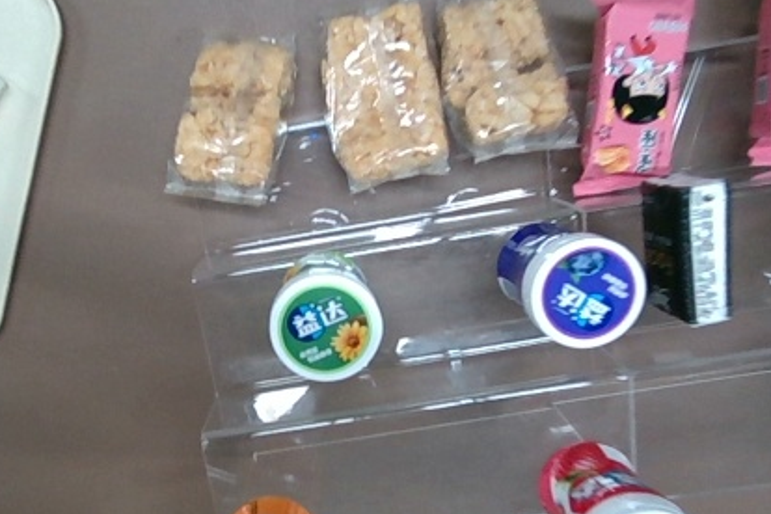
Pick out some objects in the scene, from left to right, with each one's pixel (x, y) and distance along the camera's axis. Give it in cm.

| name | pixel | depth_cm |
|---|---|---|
| packaged sandwich | [231, 127] | 44.6 |
| black small box | [686, 220] | 36.2 |

